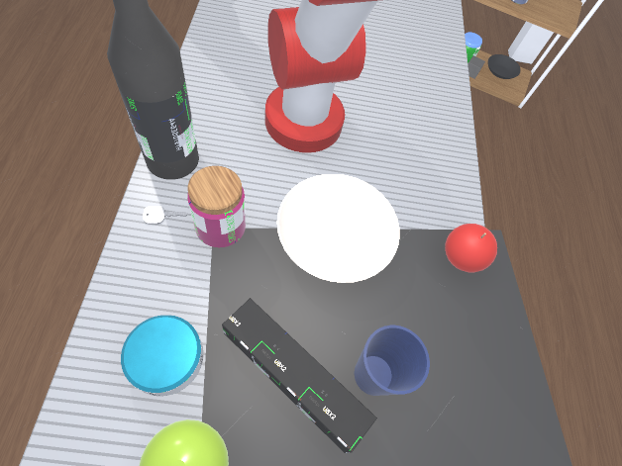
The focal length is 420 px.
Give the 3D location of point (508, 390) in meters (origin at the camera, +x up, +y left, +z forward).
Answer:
(-0.196, -0.246, 0.523)

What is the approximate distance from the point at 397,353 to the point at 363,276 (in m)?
0.103

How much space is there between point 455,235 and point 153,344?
1.309 ft

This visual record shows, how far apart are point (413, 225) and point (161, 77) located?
0.387 metres

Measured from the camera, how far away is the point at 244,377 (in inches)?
19.39

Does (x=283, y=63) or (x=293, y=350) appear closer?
(x=293, y=350)

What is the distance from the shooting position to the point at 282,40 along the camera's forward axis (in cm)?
51.4

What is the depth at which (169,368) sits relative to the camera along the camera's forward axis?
17.92 inches

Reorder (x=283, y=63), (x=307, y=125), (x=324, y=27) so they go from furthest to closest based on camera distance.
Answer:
(x=307, y=125), (x=283, y=63), (x=324, y=27)

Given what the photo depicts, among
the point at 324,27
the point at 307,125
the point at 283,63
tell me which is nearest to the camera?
the point at 324,27

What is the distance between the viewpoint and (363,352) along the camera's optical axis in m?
0.428

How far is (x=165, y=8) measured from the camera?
1.747 m

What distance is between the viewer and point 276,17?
517 millimetres

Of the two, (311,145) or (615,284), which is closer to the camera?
(311,145)

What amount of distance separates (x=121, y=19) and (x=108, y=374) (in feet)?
1.237

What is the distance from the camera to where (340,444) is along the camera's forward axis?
0.449 metres

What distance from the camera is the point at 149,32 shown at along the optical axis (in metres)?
0.425

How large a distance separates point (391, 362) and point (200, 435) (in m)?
0.231

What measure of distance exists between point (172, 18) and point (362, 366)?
5.748 feet

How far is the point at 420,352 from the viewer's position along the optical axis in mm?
444

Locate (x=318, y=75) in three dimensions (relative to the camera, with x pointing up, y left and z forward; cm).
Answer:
(20.3, -1.0, 54.3)

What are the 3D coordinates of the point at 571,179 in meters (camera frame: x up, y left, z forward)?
(0.200, -0.977, 1.572)
